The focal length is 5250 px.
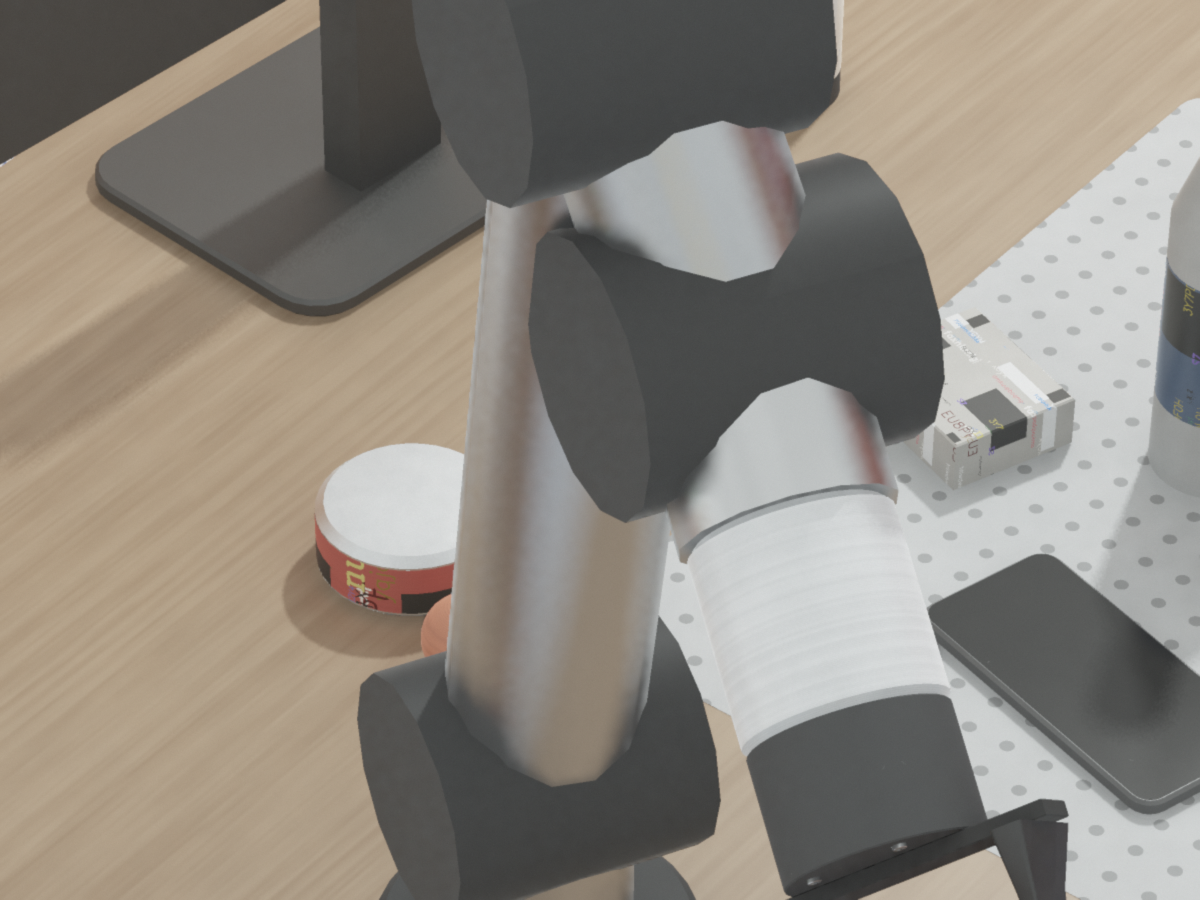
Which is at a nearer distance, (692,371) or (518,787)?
(692,371)

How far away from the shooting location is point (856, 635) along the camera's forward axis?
68.15 inches

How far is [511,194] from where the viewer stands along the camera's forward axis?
1.733 metres

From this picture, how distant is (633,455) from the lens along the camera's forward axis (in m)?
1.756

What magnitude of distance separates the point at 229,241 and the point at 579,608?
2.033 feet

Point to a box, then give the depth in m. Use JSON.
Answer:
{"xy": [990, 405], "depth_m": 2.382}

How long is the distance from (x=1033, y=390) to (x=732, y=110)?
2.236 feet

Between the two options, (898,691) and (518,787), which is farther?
(518,787)

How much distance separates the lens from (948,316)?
247.5 cm

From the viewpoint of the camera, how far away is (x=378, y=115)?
251.4cm

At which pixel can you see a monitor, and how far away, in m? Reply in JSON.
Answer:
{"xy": [261, 147], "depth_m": 2.559}

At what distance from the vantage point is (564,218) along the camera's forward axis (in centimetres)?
177.3

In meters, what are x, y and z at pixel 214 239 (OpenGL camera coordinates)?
(-0.184, 0.100, -2.502)

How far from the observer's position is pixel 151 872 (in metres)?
2.184

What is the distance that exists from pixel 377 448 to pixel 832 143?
353 millimetres

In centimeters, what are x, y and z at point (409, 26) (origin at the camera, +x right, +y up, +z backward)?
(-9.1, 20.2, -250.0)

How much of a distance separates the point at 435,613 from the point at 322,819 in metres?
0.108

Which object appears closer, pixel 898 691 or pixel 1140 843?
pixel 898 691

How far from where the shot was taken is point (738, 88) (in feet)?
5.657
